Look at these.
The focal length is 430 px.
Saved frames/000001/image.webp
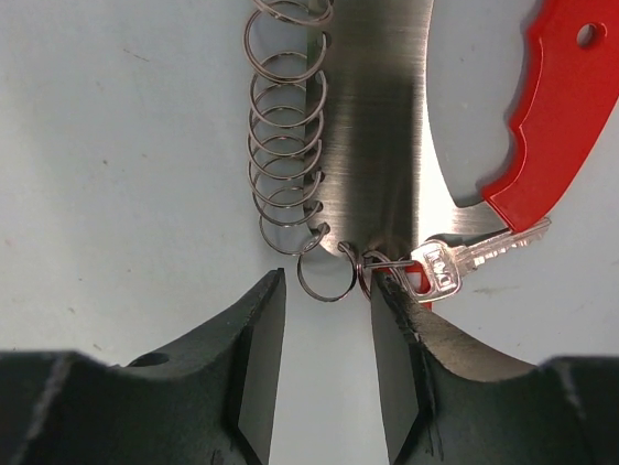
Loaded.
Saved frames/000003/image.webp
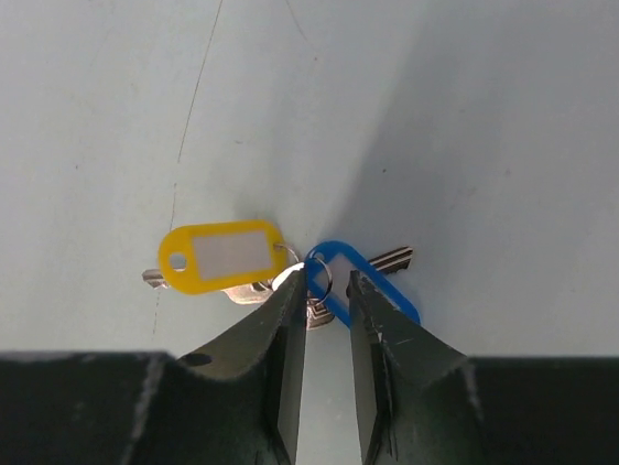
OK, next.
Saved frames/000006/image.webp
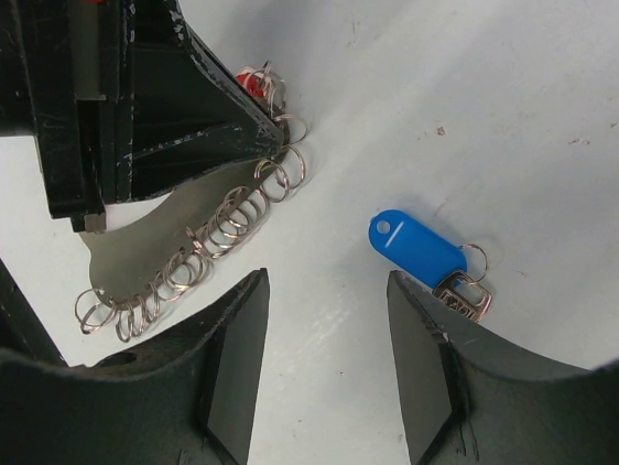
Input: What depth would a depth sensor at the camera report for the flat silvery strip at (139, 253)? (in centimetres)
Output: 25.1
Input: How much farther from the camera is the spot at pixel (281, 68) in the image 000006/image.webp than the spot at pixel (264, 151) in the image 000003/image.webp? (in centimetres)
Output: 5.8
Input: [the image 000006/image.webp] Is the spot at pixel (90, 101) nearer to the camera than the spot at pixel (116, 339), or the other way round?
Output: spot at pixel (90, 101)
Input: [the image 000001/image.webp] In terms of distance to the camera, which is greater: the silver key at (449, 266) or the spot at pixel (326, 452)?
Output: spot at pixel (326, 452)
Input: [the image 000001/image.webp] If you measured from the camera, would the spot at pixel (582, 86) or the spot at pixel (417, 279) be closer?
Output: spot at pixel (582, 86)
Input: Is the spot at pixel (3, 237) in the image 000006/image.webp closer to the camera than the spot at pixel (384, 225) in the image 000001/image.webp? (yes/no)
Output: No.
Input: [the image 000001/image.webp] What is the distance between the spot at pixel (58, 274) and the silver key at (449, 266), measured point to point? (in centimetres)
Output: 15.2
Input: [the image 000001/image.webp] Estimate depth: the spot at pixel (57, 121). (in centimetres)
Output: 14.5
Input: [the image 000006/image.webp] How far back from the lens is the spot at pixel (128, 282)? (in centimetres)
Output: 25.3
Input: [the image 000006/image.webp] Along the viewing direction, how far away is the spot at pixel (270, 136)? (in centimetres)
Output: 20.2
